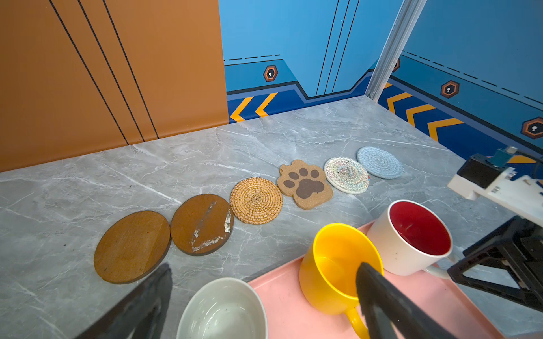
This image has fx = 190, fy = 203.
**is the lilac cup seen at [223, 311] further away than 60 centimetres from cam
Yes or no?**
No.

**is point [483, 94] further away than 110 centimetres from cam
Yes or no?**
No.

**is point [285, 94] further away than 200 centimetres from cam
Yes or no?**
No.

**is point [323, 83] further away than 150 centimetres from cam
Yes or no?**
No.

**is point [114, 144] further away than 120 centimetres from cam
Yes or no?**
No.

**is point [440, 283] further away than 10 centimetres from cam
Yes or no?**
Yes.

